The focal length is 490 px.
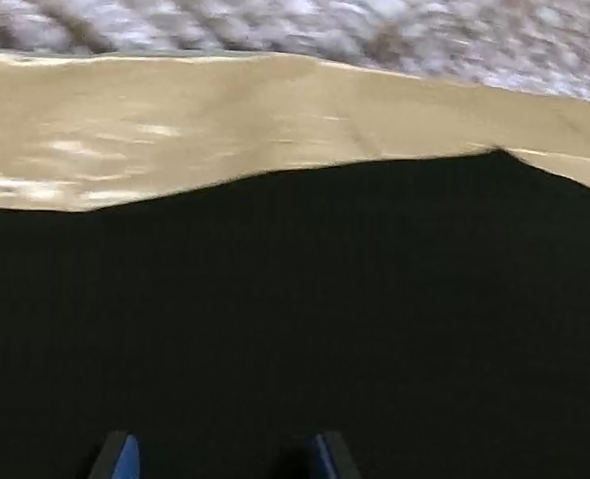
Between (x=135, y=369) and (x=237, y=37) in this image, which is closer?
(x=135, y=369)

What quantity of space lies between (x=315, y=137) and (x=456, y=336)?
7.08 inches

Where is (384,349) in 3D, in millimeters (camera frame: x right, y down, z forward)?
(29, 34, 153)

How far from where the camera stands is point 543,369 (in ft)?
0.499

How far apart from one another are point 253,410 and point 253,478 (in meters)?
0.021

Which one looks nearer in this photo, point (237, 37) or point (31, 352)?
point (31, 352)

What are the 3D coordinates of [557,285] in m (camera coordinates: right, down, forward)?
(0.114, 0.015, 0.191)

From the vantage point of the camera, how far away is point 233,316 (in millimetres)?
157

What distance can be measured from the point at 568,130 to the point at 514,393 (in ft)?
1.169

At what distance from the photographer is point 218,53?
1.506ft

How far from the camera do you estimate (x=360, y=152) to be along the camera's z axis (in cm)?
29.8

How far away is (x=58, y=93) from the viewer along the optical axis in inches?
13.38

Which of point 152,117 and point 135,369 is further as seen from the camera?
point 152,117

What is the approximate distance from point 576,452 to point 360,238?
0.381 ft

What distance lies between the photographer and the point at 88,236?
195 mm

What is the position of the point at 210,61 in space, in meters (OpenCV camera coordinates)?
(-0.074, -0.171, 0.440)

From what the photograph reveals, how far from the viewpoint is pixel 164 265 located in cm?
17.7

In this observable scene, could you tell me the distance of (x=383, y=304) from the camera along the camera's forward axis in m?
0.169

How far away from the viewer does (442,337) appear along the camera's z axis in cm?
15.9

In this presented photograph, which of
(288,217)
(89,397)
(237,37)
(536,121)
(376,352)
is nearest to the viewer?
(89,397)

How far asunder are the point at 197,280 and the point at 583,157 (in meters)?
0.334

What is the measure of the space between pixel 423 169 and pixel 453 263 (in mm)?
80

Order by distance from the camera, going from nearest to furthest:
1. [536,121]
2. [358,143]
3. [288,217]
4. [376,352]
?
[376,352]
[288,217]
[358,143]
[536,121]
